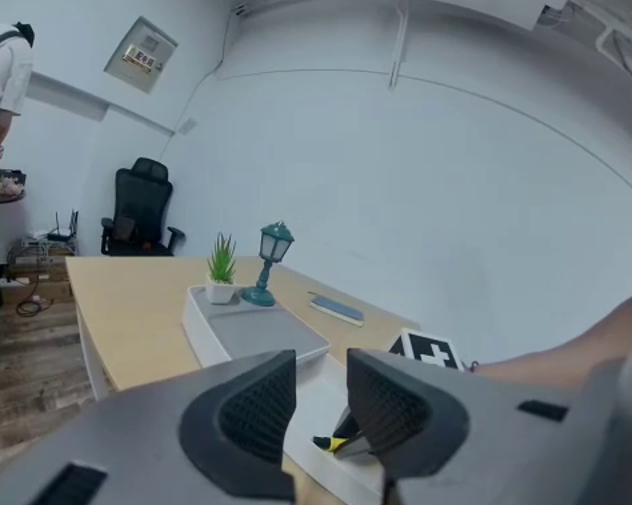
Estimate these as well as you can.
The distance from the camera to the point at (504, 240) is 80.2cm.
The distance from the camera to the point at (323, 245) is 113.1cm.
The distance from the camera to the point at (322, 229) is 113.3cm.
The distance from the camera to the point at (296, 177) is 119.2cm.
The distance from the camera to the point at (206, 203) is 146.6cm.
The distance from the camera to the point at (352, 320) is 72.2cm.
